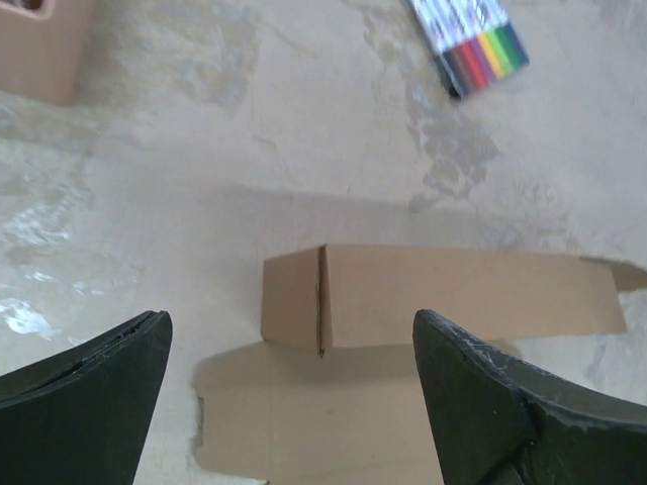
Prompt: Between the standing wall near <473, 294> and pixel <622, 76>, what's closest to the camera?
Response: standing wall near <473, 294>

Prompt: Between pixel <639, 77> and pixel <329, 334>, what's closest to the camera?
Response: pixel <329, 334>

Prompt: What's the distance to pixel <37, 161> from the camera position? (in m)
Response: 0.237

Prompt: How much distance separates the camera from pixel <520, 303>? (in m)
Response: 0.246

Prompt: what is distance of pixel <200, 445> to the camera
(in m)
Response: 0.256

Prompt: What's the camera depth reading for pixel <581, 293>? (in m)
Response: 0.268

